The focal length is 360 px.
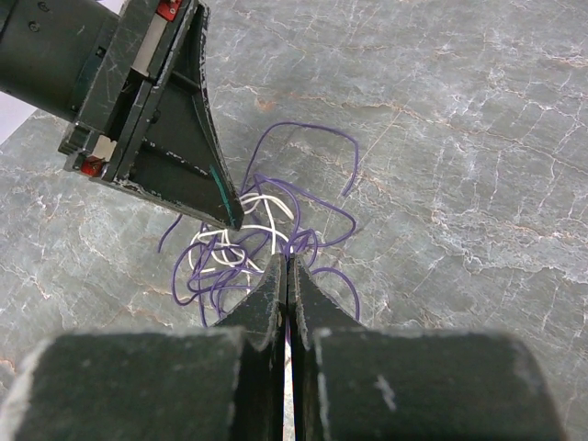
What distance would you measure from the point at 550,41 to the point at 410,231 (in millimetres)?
170

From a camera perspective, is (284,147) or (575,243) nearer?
(575,243)

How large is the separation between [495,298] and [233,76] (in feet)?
0.921

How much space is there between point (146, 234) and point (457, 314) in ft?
0.782

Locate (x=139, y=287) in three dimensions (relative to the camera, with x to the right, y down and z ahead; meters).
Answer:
(-0.120, 0.052, 0.280)

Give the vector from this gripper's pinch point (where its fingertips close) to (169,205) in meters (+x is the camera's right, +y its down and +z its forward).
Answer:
(-0.062, -0.026, 0.040)

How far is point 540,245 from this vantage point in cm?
20.5

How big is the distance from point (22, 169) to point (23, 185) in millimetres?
22

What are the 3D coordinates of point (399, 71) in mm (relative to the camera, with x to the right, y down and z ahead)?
(84, -117, 280)

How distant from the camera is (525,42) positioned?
256 millimetres

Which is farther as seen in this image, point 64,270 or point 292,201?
point 64,270

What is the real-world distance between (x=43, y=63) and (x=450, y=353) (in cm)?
17.9

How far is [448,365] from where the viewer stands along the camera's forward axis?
32 millimetres

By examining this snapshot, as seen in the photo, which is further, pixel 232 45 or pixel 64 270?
pixel 232 45

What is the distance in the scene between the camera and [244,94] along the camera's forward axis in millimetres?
323

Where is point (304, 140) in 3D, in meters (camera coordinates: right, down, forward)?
(0.010, -0.064, 0.283)

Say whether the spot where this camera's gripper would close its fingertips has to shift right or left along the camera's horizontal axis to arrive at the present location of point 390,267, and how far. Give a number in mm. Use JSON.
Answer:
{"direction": "right", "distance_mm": 64}

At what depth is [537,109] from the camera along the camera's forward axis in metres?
0.235

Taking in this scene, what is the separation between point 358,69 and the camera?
293mm

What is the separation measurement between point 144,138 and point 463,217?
0.189 metres

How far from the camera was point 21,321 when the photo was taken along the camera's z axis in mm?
305

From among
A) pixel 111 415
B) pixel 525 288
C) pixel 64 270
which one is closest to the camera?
pixel 111 415

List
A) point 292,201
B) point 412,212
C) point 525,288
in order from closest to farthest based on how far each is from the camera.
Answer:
point 525,288, point 412,212, point 292,201

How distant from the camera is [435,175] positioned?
24.0cm

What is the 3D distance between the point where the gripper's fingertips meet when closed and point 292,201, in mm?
121

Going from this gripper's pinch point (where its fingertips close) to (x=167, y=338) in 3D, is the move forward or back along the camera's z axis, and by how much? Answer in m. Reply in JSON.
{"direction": "back", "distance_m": 0.116}

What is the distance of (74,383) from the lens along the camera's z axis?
31 mm
